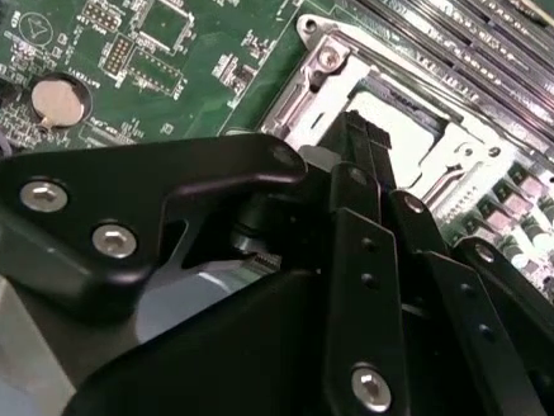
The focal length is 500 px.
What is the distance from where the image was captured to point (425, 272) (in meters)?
0.098

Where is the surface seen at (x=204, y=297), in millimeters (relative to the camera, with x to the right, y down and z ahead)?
(-32, 39, 230)

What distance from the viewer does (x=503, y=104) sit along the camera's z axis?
0.629 ft

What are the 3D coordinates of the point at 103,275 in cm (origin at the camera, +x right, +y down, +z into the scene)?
(-2.3, 0.9, 6.9)

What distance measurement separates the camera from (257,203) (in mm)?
107

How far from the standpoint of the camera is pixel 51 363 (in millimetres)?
68

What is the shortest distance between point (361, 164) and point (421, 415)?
7.6 cm

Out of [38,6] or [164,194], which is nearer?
[164,194]

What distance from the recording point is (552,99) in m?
0.187

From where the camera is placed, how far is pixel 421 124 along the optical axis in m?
0.194

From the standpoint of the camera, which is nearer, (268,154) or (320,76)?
(268,154)

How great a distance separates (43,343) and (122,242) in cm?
1.6

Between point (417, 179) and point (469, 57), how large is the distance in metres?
0.053

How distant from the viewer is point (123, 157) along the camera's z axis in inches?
3.53

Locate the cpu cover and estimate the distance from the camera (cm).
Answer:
[455, 154], 20.2 cm

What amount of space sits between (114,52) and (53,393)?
0.503ft

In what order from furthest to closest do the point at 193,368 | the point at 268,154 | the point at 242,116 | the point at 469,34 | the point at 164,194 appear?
1. the point at 242,116
2. the point at 469,34
3. the point at 268,154
4. the point at 164,194
5. the point at 193,368

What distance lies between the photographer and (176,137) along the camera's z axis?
21.1 centimetres
